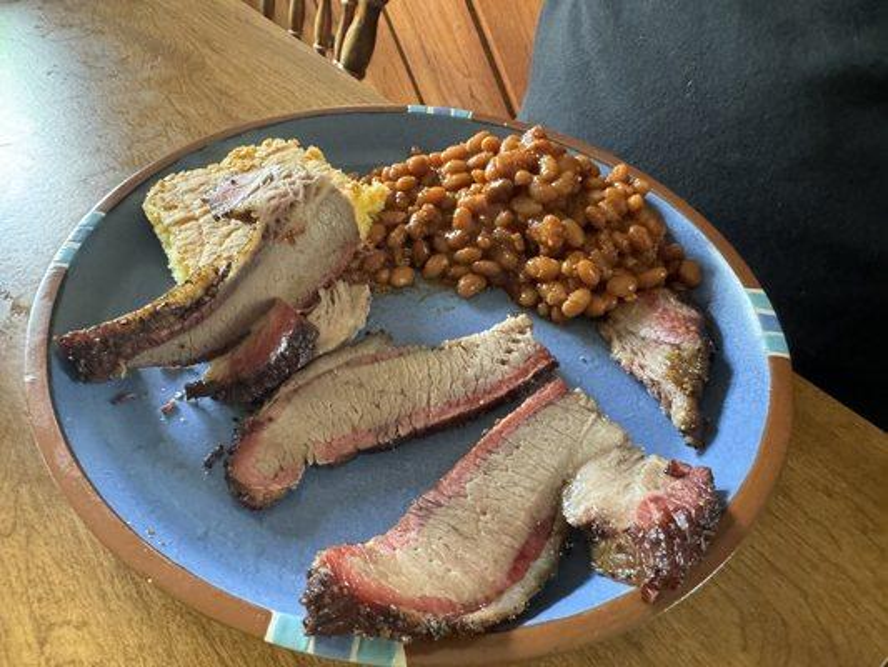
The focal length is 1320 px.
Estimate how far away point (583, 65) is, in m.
0.627
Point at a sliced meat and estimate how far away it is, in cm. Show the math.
Position in the image: (518, 527)
Opposite edges: (305, 604), (708, 471)
Size in pixels = sqrt((708 - 305)**2 + (604 - 471)**2) = 424 px
Actual size ~ 13.8 cm
Depth = focal length * actual size / size in pixels = 1320 * 13.8 / 424 = 43.0 cm
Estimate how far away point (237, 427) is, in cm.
47.4
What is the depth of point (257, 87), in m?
0.644
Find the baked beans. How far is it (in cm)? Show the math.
Position in the image: (523, 227)
Opposite edges: (387, 207), (697, 264)
Size in pixels = sqrt((697 - 387)**2 + (264 - 207)**2) = 315 px
Actual size ~ 12.7 cm
Depth = focal length * actual size / size in pixels = 1320 * 12.7 / 315 = 53.2 cm
